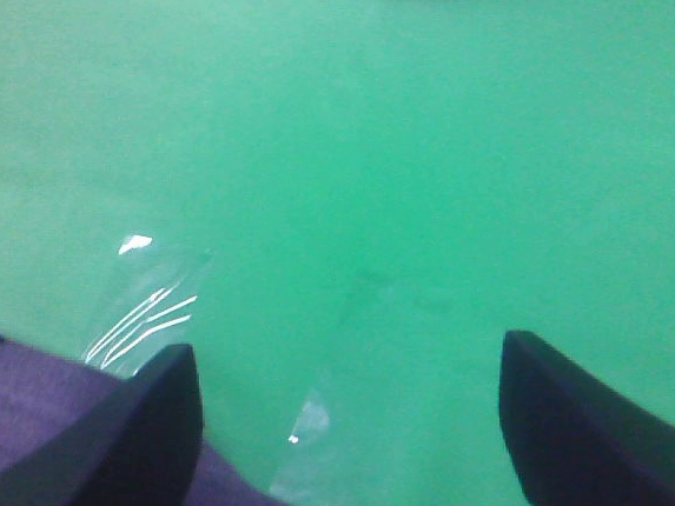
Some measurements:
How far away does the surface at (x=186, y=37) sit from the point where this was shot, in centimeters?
I'd say 42.2 cm.
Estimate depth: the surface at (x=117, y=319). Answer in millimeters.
Roughly 355 mm from the viewpoint.
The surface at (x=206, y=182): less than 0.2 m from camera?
no
